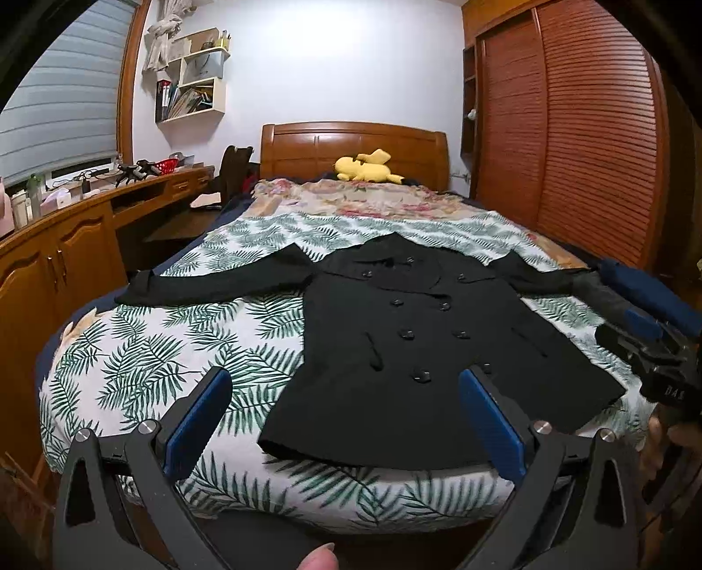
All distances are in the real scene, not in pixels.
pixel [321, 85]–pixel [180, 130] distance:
122 centimetres
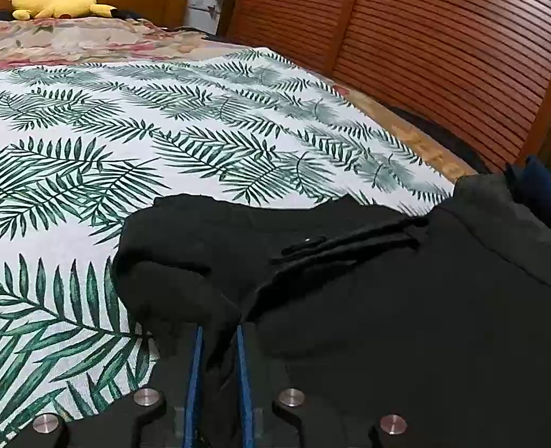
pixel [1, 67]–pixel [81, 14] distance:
75 centimetres
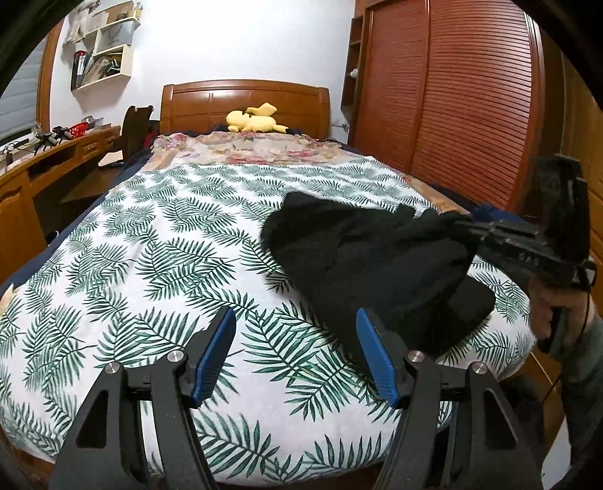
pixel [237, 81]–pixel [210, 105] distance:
30 centimetres
